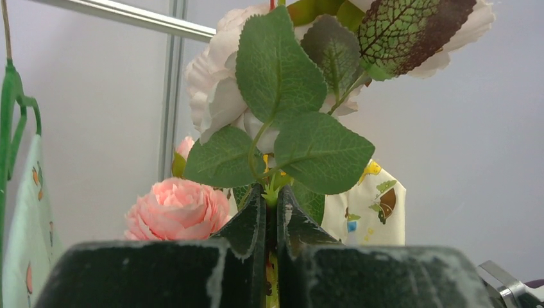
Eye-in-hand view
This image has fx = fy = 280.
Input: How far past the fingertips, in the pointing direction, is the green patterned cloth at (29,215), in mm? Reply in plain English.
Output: Around 46 mm to go.
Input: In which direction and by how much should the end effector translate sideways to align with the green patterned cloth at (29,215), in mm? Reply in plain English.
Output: I'd say 240 mm to the left.
